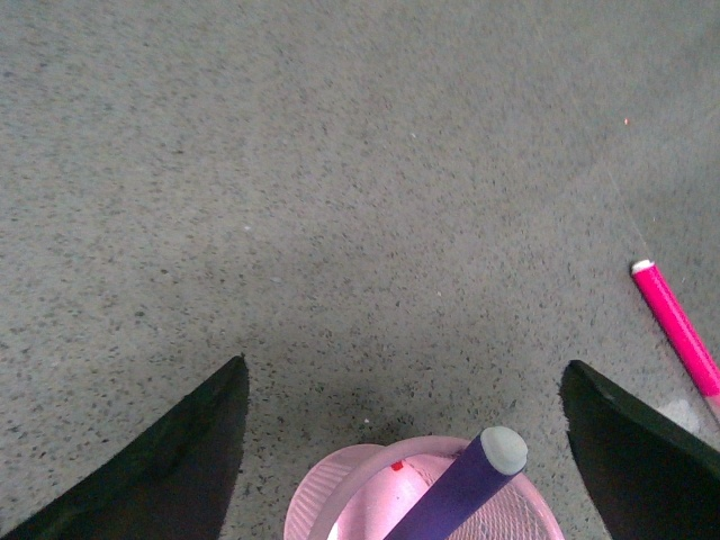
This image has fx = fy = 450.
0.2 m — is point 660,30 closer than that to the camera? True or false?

false

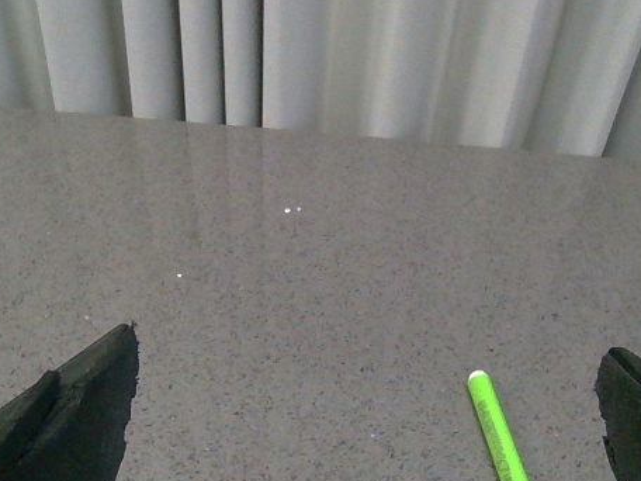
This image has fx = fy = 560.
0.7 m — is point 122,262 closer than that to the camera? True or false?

true

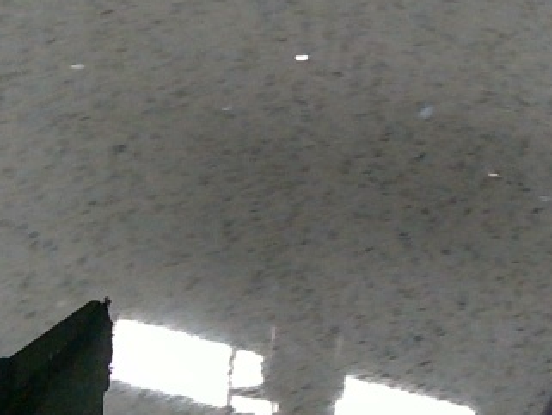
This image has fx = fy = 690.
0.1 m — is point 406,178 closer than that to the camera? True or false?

false

